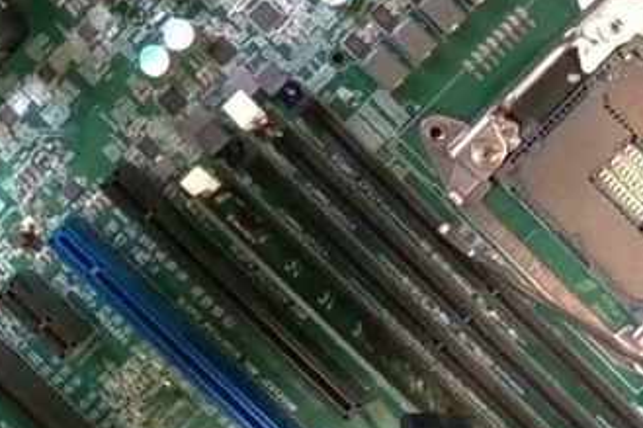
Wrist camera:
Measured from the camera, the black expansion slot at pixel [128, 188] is one hundred ninety-eight millimetres away.
